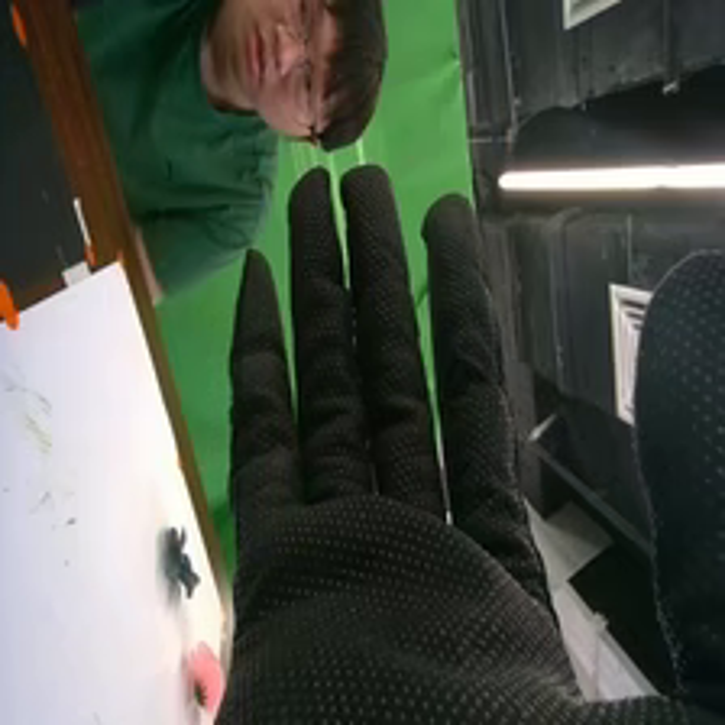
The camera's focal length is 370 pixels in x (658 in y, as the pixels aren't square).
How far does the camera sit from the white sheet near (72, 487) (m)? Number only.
0.25
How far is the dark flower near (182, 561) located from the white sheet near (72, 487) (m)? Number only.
0.13
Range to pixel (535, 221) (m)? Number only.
2.21
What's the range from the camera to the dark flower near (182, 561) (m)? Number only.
0.36
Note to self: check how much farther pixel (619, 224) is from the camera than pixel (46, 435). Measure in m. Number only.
1.53
